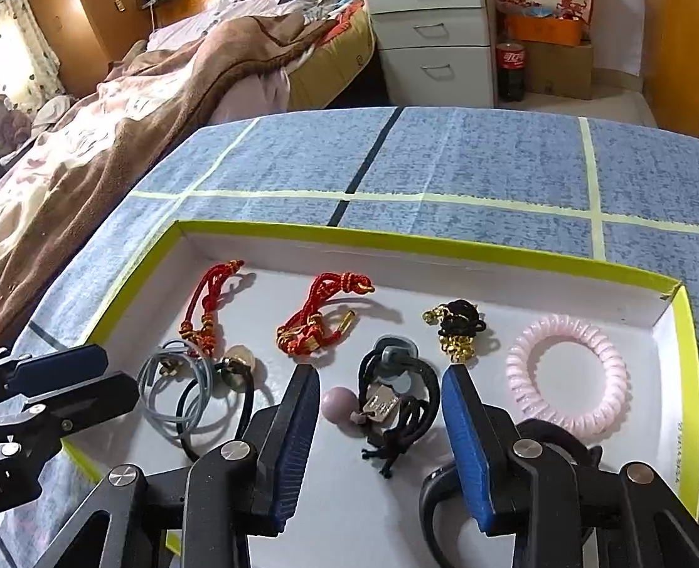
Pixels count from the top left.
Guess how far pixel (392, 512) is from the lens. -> 0.123 metres
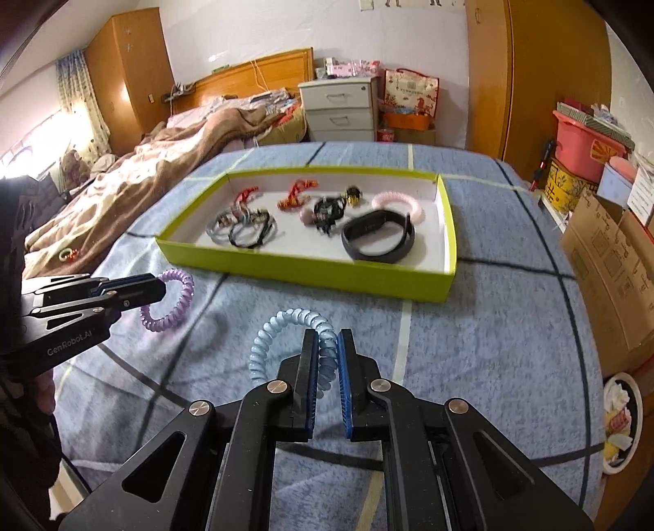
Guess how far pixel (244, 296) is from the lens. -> 0.196 metres
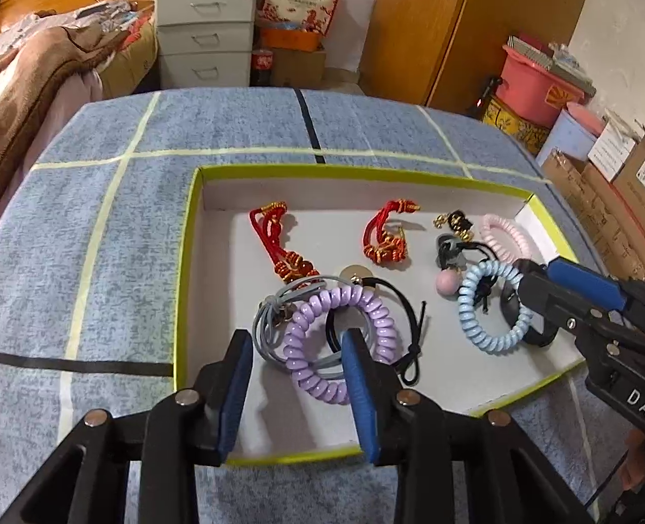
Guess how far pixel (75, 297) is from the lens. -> 0.130 metres
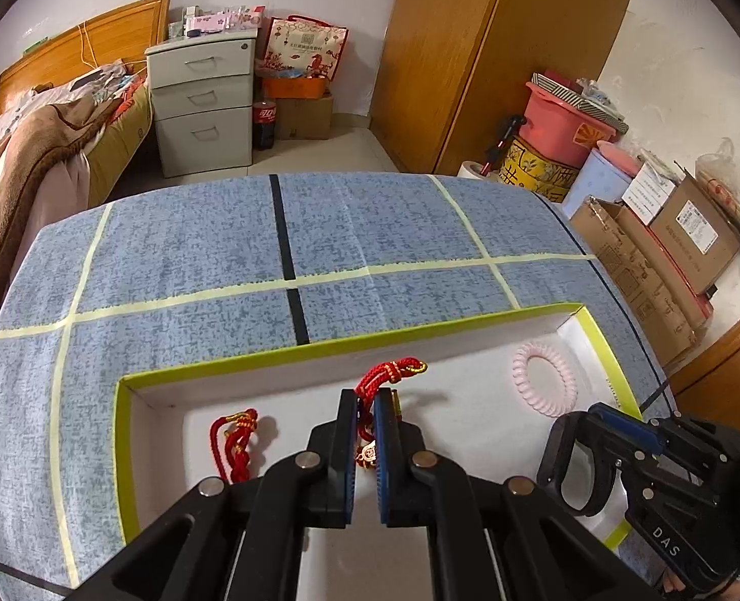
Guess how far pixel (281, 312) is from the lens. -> 0.170 metres
